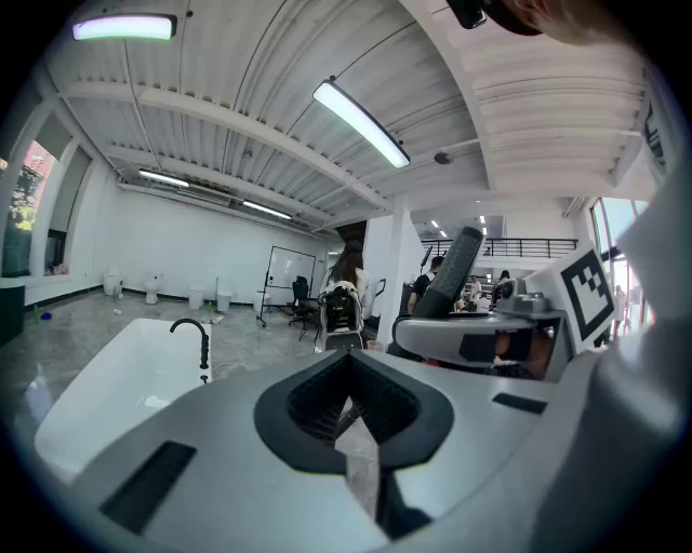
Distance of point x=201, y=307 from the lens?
Approximately 3.10 m.
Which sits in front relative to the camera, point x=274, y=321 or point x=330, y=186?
Point x=330, y=186.
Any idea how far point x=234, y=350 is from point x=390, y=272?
Approximately 2.65 m.
